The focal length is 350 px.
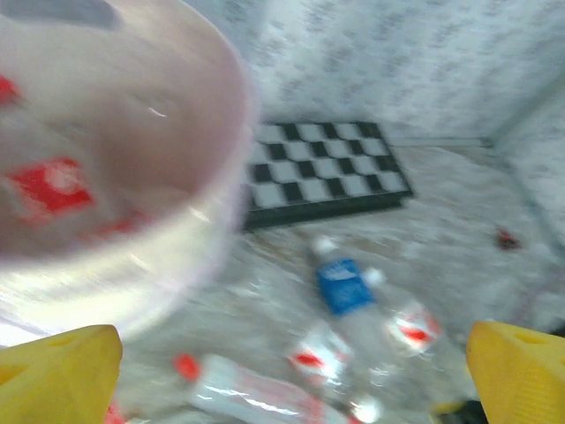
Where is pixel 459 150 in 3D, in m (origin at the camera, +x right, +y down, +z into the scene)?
(0.407, -0.146, 0.812)

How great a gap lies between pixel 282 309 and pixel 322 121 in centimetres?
37.0

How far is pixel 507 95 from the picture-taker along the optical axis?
76.1 centimetres

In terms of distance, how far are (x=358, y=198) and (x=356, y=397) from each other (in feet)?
0.980

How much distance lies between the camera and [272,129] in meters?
0.603

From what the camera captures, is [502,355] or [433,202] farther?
[433,202]

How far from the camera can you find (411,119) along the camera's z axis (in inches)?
29.37

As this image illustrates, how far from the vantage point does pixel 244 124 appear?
0.246 m

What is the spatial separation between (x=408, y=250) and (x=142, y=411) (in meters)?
0.465

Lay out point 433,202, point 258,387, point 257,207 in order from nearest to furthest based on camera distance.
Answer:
1. point 258,387
2. point 257,207
3. point 433,202

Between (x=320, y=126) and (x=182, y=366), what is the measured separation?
45.5cm

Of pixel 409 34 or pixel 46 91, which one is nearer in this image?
pixel 46 91

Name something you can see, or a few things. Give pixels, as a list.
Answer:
- bin (106,265)

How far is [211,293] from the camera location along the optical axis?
0.469 metres

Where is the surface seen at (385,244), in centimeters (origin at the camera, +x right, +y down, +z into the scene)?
(17.1, 5.5, 60.1)

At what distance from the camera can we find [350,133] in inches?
25.85

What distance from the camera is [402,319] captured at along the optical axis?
47.0cm

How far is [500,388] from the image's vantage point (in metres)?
0.080
